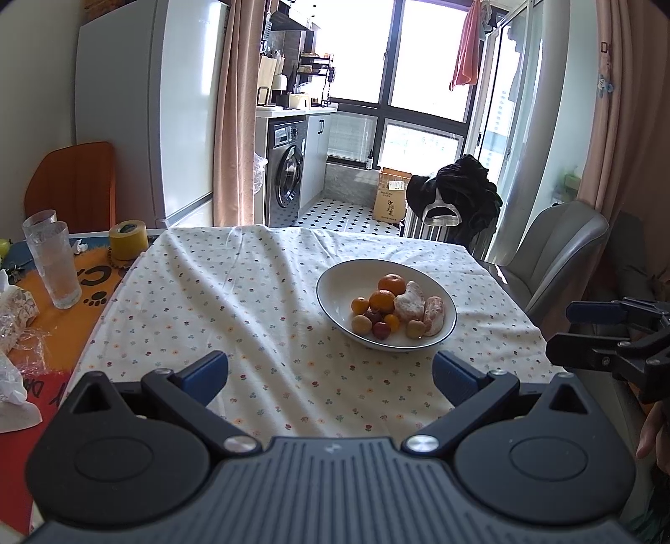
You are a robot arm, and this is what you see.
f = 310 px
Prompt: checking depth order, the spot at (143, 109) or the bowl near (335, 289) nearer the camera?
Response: the bowl near (335, 289)

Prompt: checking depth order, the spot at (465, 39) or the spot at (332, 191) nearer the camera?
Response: the spot at (465, 39)

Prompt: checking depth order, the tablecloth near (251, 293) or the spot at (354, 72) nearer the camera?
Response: the tablecloth near (251, 293)

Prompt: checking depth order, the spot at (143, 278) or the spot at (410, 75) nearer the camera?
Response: the spot at (143, 278)

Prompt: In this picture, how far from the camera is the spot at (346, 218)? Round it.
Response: 2.7 metres

